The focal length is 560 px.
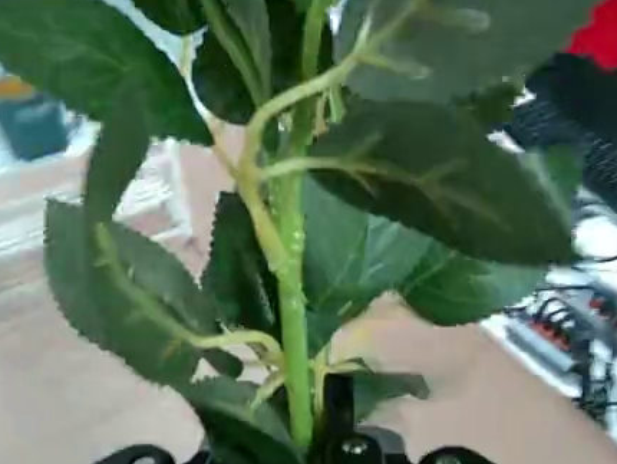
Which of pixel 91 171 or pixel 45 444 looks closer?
pixel 91 171

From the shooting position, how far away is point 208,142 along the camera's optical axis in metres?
0.11

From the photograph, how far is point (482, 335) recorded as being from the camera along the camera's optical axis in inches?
28.93

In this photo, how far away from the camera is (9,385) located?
0.69m

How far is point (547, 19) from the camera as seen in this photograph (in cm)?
7.5

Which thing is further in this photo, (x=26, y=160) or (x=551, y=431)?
(x=26, y=160)

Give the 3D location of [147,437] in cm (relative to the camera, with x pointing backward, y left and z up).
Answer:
(-63.7, 18.0, -22.9)

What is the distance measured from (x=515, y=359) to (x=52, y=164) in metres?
0.67

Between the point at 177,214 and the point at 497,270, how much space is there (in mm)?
832

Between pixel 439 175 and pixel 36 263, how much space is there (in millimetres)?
872

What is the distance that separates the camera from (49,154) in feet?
2.51

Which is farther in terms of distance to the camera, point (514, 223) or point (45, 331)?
point (45, 331)

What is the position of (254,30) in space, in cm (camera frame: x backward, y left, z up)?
(-9.3, 0.9, 3.3)

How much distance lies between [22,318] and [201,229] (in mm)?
276

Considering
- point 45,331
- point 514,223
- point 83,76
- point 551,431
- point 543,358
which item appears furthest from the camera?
point 45,331

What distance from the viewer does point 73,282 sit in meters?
0.09

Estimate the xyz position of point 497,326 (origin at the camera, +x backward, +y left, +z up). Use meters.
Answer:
(-0.745, -0.257, -0.129)

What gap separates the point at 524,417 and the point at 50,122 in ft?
2.30

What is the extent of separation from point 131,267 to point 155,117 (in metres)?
0.03

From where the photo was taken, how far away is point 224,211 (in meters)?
0.11

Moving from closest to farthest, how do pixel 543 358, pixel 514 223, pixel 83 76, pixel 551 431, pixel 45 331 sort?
pixel 514 223 → pixel 83 76 → pixel 551 431 → pixel 543 358 → pixel 45 331

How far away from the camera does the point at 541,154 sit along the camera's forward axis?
111 millimetres

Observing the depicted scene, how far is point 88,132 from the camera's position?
31.80 inches
